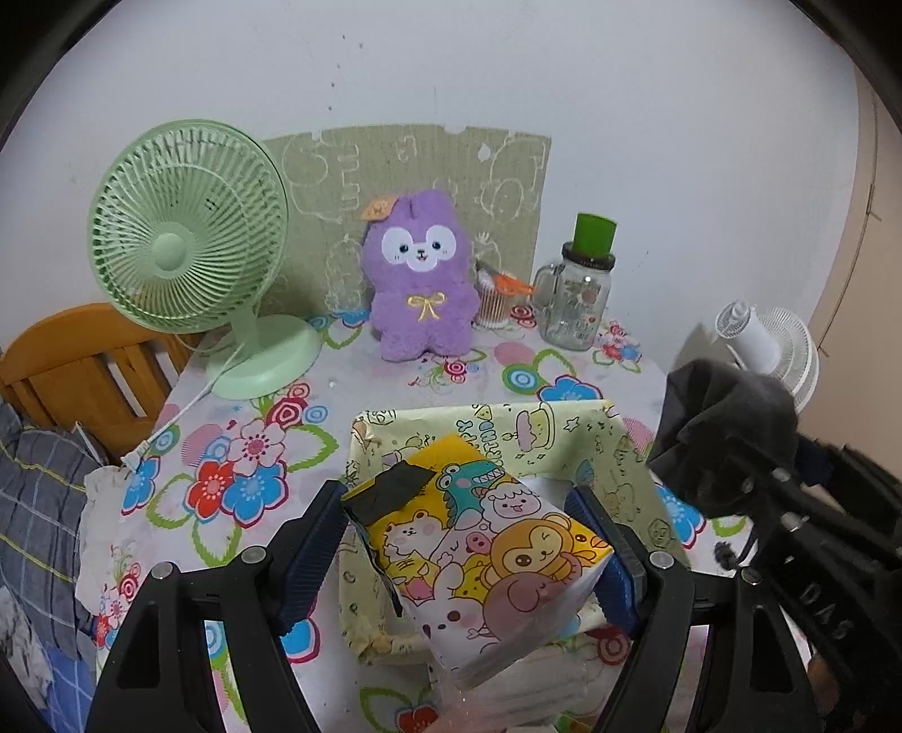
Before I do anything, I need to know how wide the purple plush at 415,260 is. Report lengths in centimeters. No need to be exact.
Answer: 12 centimeters
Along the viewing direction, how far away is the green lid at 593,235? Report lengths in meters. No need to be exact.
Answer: 0.37 meters
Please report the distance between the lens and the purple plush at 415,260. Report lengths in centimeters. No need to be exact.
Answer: 39 centimeters
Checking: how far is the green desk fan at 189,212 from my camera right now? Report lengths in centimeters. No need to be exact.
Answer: 19 centimeters
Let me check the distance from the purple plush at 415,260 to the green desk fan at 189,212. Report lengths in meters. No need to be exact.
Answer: 0.26 meters
